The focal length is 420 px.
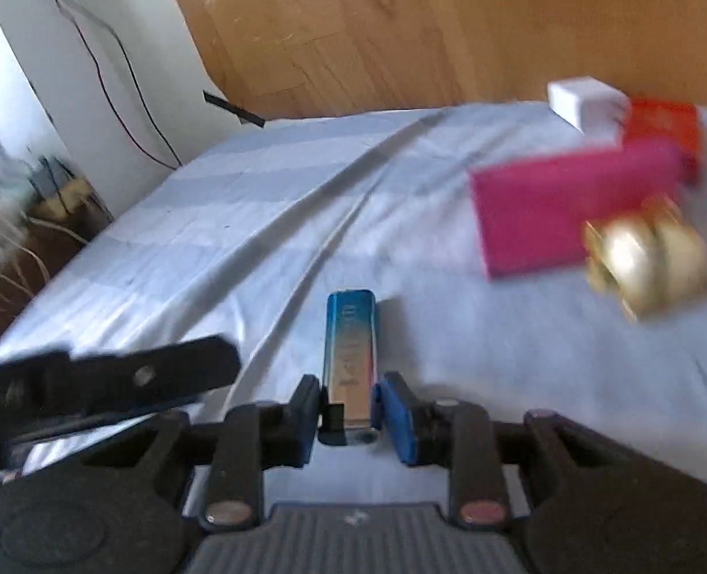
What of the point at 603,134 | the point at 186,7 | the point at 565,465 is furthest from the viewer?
the point at 186,7

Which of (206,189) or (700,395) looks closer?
(700,395)

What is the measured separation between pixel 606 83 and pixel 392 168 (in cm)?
21.4

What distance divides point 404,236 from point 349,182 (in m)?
0.098

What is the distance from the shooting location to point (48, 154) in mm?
576

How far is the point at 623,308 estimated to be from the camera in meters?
0.149

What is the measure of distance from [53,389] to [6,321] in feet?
2.030

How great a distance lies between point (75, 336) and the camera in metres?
0.310

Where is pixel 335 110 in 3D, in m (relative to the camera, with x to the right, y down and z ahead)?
(-0.021, -0.206, 0.473)

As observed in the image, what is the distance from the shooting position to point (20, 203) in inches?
22.16

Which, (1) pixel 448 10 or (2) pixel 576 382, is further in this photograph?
(1) pixel 448 10

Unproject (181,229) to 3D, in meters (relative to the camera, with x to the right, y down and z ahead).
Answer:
(-0.162, -0.054, 0.382)

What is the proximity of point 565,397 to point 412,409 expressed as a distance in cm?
6.9

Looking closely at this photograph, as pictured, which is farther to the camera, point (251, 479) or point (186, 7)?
point (186, 7)

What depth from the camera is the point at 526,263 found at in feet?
0.584

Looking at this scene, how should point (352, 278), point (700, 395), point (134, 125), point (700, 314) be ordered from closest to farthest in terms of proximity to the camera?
point (700, 395) → point (700, 314) → point (352, 278) → point (134, 125)

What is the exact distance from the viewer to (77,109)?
55.6 centimetres

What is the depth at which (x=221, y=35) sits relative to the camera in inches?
18.00

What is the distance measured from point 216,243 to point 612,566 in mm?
329

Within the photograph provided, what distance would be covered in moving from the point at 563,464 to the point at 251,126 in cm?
58.9

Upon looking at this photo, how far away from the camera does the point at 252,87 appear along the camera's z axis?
1.660ft

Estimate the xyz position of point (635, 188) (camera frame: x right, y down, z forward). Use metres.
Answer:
(0.118, -0.041, 0.149)

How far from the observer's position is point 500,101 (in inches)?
14.46
